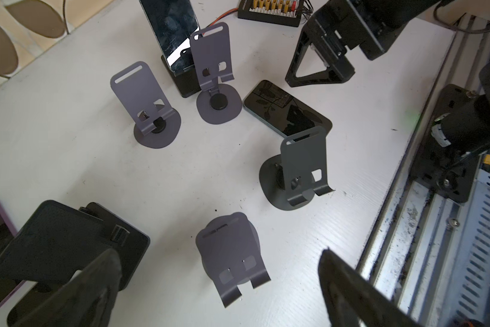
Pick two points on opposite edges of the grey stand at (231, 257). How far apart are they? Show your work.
Real size ≈ 6.4 cm
Edges: (205, 271), (259, 242)
Size in pixels = √((259 − 205)² + (271 − 242)²) = 61 px
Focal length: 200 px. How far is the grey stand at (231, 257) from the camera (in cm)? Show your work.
Distance from the camera = focal length × real size ÷ size in pixels = 200 × 6.4 ÷ 61 = 21.0 cm
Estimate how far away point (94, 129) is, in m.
0.367
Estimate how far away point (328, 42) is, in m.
0.199
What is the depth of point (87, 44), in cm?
45.7
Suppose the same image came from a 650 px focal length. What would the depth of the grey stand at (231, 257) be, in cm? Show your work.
Distance from the camera = focal length × real size ÷ size in pixels = 650 × 6.4 ÷ 61 = 68.2 cm
